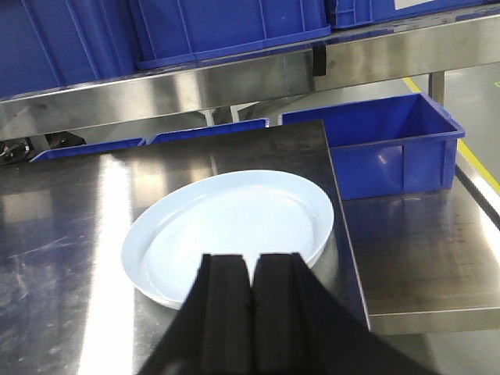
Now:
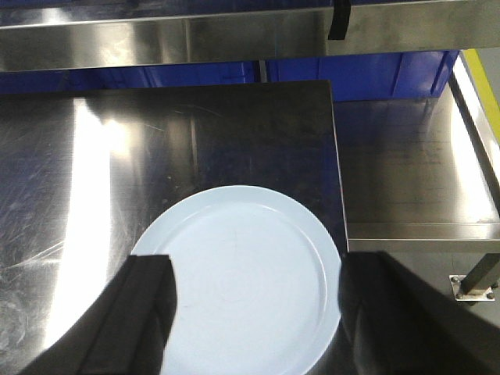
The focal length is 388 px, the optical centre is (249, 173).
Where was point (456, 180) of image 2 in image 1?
[484, 255]
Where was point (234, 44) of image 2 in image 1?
[237, 88]
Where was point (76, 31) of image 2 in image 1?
[113, 87]
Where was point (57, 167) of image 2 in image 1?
[84, 191]
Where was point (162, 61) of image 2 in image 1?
[181, 109]
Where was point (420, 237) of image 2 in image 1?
[457, 310]
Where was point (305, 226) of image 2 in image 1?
[299, 193]
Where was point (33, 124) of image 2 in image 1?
[69, 170]
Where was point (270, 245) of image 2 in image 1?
[268, 212]
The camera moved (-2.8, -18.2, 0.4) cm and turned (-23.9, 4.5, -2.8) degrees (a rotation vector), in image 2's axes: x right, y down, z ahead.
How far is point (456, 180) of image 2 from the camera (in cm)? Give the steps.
In image 1: (484, 255)
Lens distortion: small
With the camera's turn undone = (484, 255) rotated by (23.9, -4.5, 2.8) degrees = (443, 101)
Disparity in y = 101 - 180 = -79 px
Pixels from centre = 101 - 173 = -72 px
Depth = (focal length · move down - pixels from centre · move ahead) / disparity = (388 · (-18.2) - (-72) · 0.4) / (-79) = (-7061.6 - (-28.8)) / (-79) = -7032.8 / (-79) = 89.0 cm
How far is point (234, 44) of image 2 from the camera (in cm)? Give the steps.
In image 1: (237, 88)
Lens distortion: small
With the camera's turn undone = (237, 88) rotated by (23.9, -4.5, 2.8) degrees = (210, -114)
Disparity in y = -114 - 44 = -158 px
Pixels from centre = -114 - 173 = -287 px
Depth = (focal length · move down - pixels from centre · move ahead) / disparity = (388 · (-18.2) - (-287) · 0.4) / (-158) = (-7061.6 - (-114.8)) / (-158) = -6946.8 / (-158) = 44.0 cm
